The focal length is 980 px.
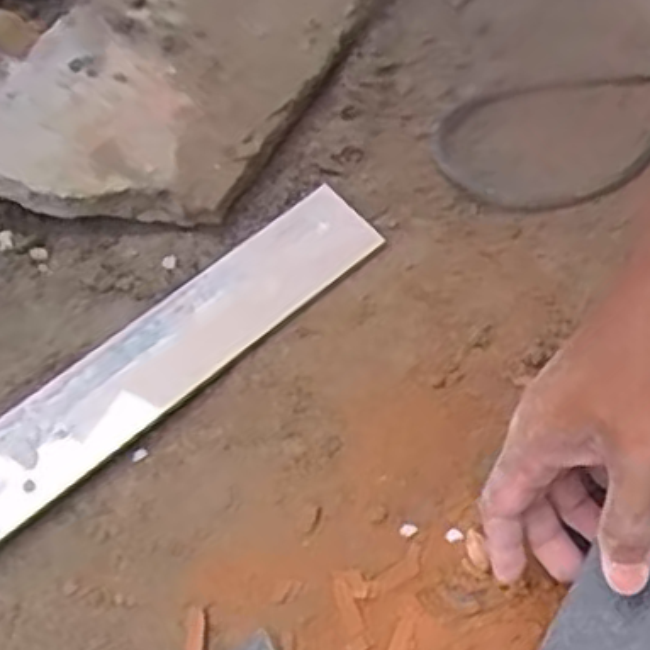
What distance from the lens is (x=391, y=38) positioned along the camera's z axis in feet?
2.206

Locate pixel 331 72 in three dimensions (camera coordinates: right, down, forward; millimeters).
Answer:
(7, -162, 640)

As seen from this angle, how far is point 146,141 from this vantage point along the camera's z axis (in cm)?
59.2

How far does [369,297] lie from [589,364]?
0.215 metres

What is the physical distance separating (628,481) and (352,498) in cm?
17.6

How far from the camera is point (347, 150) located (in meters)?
0.636

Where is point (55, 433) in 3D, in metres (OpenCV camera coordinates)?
(-0.138, 0.058, 0.534)

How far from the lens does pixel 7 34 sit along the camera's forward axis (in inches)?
28.23

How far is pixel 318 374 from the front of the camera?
1.808 feet

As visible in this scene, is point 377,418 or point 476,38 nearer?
point 377,418

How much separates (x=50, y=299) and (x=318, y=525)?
22.2 cm

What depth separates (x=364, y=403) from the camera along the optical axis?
53.6 centimetres

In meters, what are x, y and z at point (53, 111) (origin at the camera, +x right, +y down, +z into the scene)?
(-0.153, -0.123, 0.599)

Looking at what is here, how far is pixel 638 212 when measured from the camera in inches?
22.43

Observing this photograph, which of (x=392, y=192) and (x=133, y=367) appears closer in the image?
(x=133, y=367)

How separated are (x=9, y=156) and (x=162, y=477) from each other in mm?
200

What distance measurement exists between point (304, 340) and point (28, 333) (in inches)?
6.40

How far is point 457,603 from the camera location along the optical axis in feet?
1.527

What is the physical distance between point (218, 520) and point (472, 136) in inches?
11.49

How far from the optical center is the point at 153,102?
60.5 centimetres

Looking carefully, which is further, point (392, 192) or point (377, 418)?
point (392, 192)
